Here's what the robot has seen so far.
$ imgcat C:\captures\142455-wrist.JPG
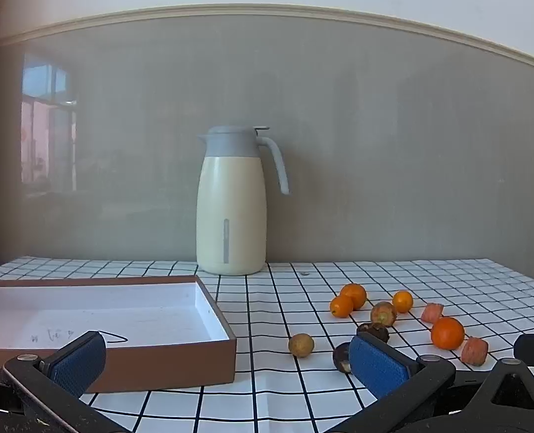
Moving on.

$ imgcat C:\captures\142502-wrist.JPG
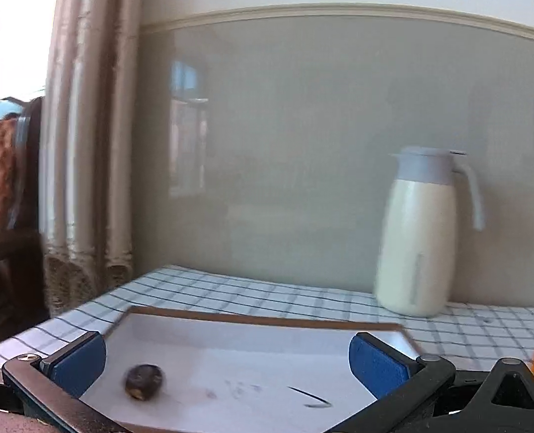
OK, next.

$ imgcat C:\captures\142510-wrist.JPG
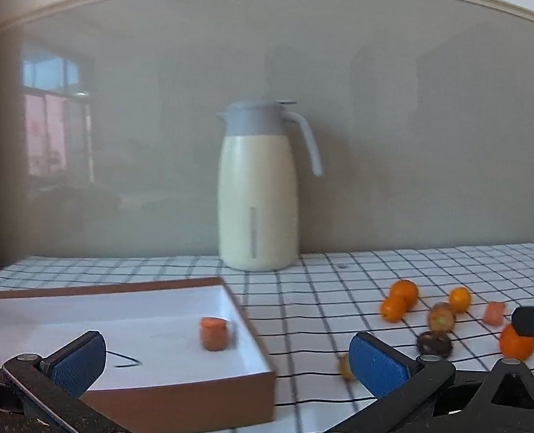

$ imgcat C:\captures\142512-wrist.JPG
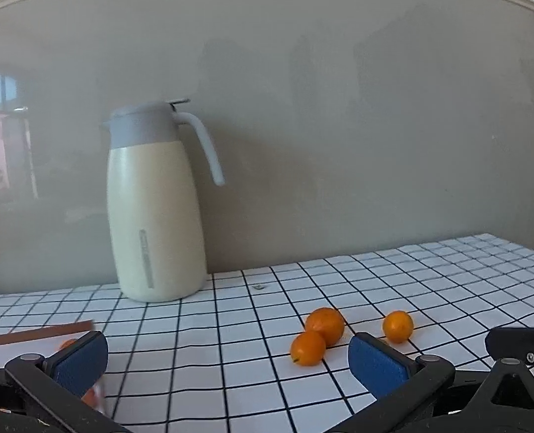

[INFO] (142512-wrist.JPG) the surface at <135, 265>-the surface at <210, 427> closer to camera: the surface at <210, 427>
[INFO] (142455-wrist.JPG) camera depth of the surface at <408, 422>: 6.9 cm
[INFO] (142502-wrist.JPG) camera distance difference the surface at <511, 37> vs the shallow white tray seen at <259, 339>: 15.7 cm
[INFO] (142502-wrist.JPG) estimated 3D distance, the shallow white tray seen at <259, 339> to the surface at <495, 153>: 56.4 cm
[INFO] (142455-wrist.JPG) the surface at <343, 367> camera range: 34.4 cm
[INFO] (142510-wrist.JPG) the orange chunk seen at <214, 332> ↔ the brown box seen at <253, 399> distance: 12.0 cm
